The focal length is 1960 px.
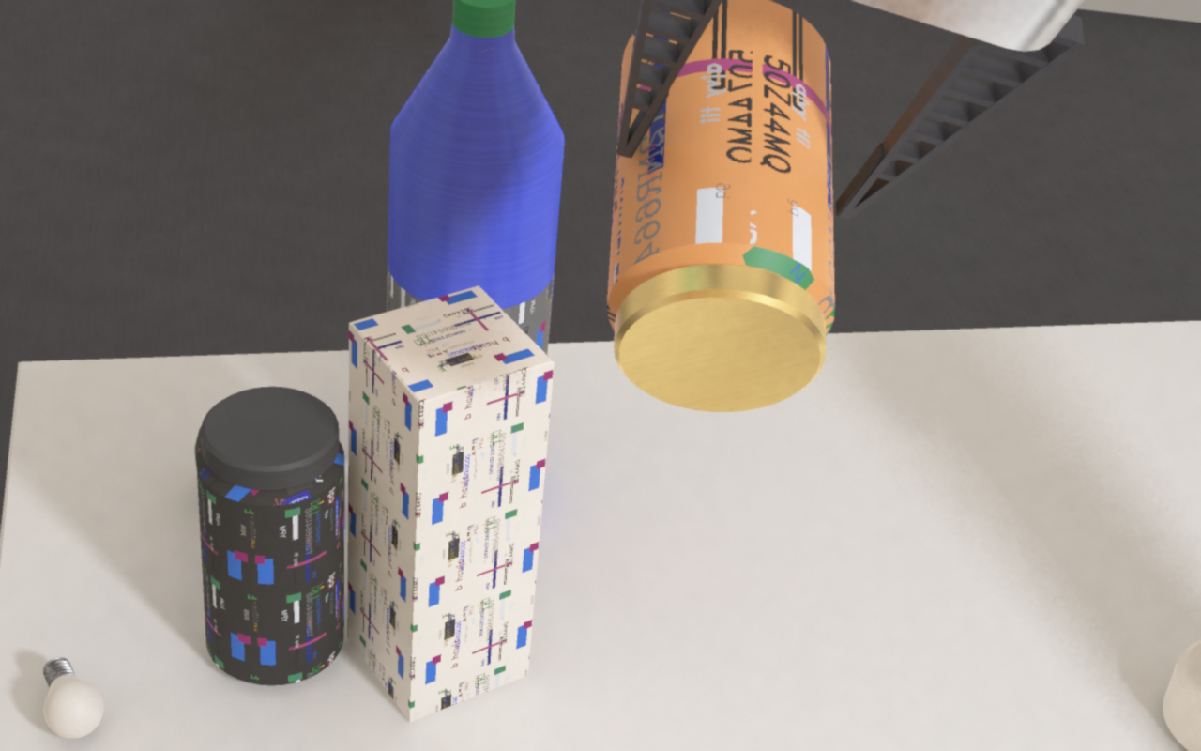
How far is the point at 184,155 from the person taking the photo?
2.812 m

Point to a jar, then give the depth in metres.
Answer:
(272,534), 0.925 metres

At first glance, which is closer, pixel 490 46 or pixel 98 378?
pixel 490 46

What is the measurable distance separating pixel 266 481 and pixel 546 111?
232 millimetres

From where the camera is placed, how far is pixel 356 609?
3.286 feet

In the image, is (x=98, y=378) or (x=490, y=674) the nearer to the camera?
(x=490, y=674)

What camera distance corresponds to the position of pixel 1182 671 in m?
1.007

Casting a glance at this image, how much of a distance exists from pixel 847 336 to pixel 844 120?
1823 mm

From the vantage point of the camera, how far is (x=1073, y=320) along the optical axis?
104.61 inches

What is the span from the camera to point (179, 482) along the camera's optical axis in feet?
3.650

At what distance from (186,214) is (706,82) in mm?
2050

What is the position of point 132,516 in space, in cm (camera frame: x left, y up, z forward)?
(25.9, -7.8, 108.7)

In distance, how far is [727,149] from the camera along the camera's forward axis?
71.4 cm

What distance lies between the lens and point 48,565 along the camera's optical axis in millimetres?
1050

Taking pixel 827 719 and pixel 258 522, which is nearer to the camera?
pixel 258 522

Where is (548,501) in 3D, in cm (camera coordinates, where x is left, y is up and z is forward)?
(3.0, -7.2, 112.6)

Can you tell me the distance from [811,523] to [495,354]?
1.003ft

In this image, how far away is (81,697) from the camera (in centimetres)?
94.1
